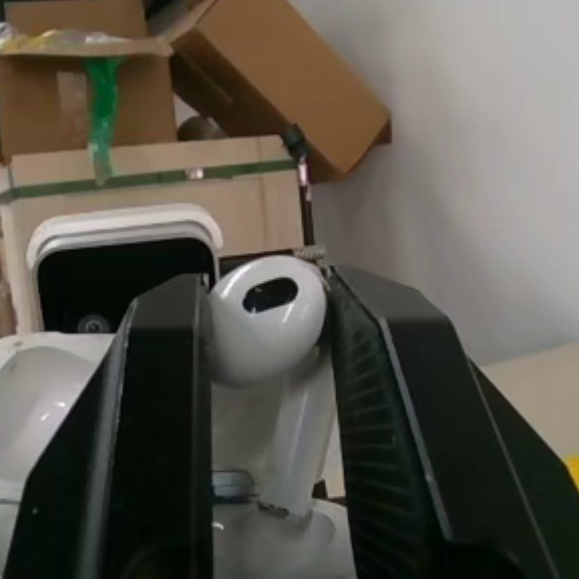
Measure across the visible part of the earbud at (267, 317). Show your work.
Physical size ≈ 1.5 cm
Edges: (267, 256), (267, 380)
Apparent size = 380 - 256 = 124 px
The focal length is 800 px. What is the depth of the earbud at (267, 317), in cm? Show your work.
Distance = focal length · physical size / apparent size = 800 · 1.5 / 124 = 9.7 cm
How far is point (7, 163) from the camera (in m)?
1.029
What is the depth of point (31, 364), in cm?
10.8
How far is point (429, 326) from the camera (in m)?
0.074
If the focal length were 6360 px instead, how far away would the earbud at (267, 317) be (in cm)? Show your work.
Distance = focal length · physical size / apparent size = 6360 · 1.5 / 124 = 76.9 cm
